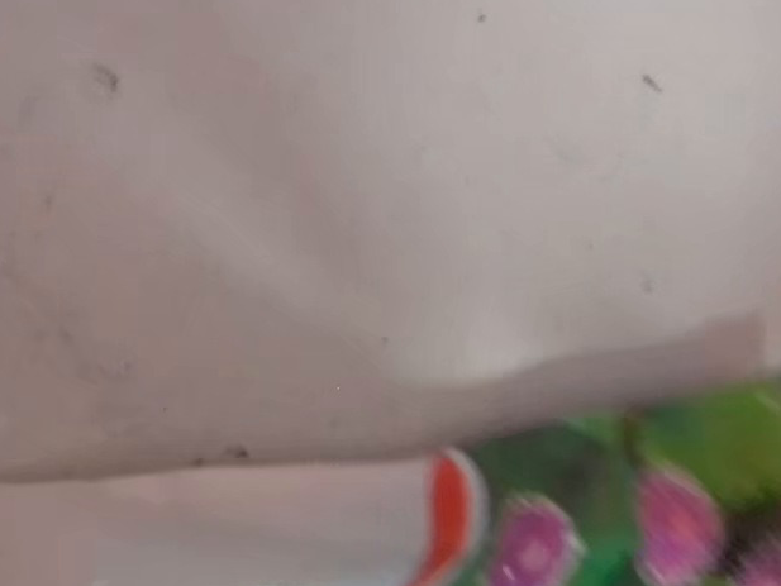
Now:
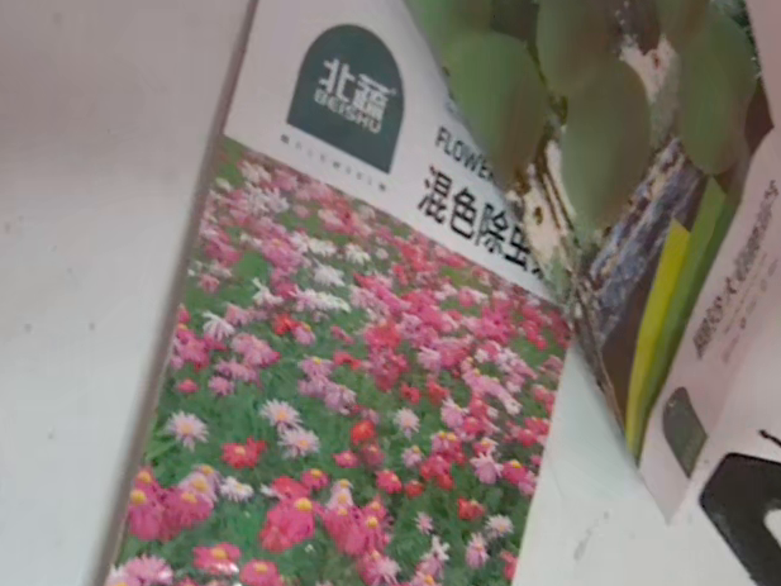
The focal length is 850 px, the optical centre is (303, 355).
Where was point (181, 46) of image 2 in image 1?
out of view
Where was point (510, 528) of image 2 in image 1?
out of view
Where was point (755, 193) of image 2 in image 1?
out of view
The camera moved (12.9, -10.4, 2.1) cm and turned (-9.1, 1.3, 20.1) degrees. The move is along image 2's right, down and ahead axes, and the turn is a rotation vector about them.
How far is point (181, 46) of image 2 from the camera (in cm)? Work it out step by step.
In image 1: out of view, so can't triangulate
Depth ≈ 14.6 cm
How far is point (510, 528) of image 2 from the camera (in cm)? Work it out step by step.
In image 1: out of view, so can't triangulate
Depth ≈ 21.5 cm
